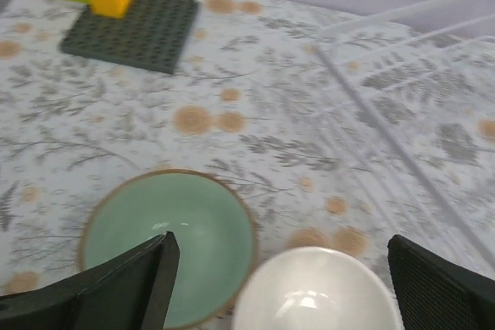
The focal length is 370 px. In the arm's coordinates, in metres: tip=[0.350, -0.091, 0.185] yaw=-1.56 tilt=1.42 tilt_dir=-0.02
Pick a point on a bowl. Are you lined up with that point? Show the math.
Bowl: at (175, 201)
Where the gripper would land if lowered vertically: (253, 311)
Offset right in the picture ~ -0.067 m
Offset up in the picture ~ 0.086 m
Picture right, in the arm's axes = (cos(yaw), sin(yaw)) = (cos(-1.56), sin(-1.56)) = (0.011, -1.000)
Picture up, in the arm's axes = (-sin(yaw), cos(yaw)) = (1.000, 0.011)
Move = offset right * picture right + offset up * picture up = -0.067 * (0.011, -1.000) + 0.086 * (1.000, 0.011) = (0.085, 0.068) m
Goal = tip + move = (0.350, -0.091) + (0.085, 0.068) = (0.435, -0.023) m
Distance to move = sqrt(0.085**2 + 0.068**2) = 0.109 m
Lined up (within 0.02 m)? 0.109 >= 0.02, so no
